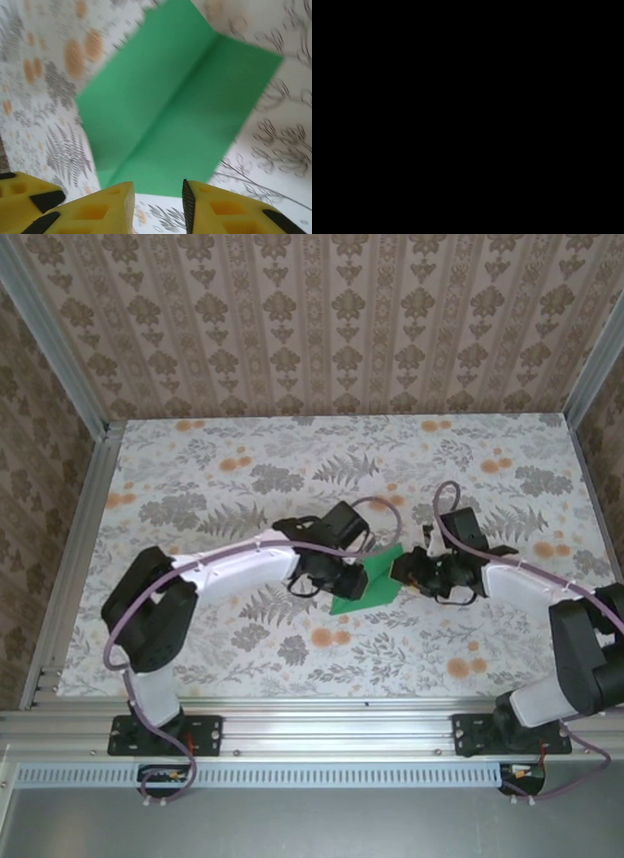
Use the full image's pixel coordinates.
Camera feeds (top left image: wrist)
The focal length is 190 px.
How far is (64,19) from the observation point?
7.94 inches

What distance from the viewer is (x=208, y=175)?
0.13 meters

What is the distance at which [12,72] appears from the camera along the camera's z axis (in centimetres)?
35.6

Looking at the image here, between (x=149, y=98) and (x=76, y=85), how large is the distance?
0.12 meters

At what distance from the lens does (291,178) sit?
0.10 meters

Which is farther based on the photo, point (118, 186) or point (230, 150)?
point (230, 150)

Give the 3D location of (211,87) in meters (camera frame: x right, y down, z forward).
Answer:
(0.032, -0.017, 0.114)

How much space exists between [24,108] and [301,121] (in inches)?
16.51

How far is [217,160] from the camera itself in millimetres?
122

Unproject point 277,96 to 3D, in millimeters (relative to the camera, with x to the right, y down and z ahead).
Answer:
(60, -10, 93)

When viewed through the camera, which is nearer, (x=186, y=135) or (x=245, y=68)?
(x=245, y=68)

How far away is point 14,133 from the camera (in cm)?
44.6

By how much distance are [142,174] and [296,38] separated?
14.3cm

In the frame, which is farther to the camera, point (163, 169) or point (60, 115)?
point (60, 115)

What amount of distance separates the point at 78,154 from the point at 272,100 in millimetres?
231

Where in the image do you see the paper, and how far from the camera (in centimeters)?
(175, 112), 13.4 centimeters

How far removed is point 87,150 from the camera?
231 millimetres

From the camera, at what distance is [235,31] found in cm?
10.0
